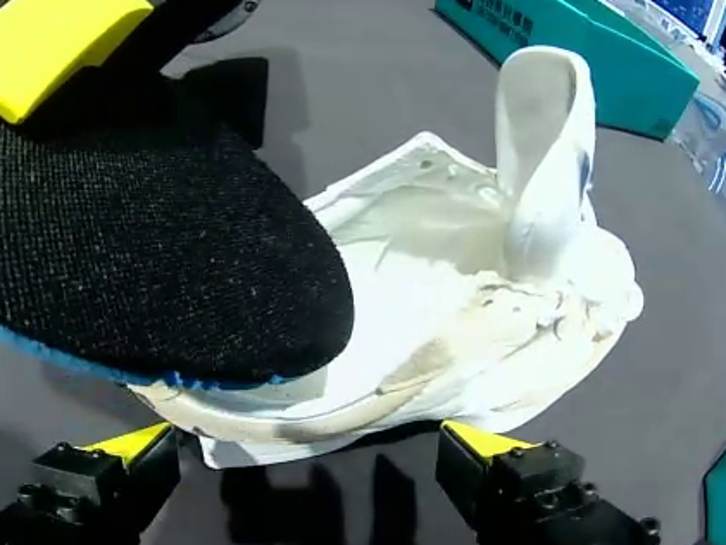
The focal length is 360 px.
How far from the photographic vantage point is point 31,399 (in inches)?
6.09

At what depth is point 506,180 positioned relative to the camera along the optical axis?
0.429 ft

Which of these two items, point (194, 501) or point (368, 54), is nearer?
point (194, 501)

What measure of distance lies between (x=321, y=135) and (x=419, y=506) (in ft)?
0.932

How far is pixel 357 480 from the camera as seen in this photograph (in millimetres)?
165

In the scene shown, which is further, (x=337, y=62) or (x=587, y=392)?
(x=337, y=62)

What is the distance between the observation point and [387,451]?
0.575ft

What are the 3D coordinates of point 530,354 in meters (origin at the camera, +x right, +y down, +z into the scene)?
(0.071, 0.032, 0.139)

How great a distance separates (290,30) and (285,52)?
8.7 centimetres

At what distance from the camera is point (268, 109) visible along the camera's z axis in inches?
12.51

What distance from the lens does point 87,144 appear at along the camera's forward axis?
4.9cm

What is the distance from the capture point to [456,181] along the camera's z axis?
134 millimetres

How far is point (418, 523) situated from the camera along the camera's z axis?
6.12 inches

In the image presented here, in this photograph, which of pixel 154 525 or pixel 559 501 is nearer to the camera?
pixel 559 501

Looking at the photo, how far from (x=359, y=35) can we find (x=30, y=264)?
524mm

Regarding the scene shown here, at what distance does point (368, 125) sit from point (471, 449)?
28.7 cm

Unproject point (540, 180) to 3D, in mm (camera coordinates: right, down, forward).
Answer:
(41, -21, 75)

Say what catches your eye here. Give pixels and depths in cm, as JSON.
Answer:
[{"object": "insole", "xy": [78, 231], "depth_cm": 4.3}, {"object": "shoe", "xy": [473, 318], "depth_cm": 9.9}]
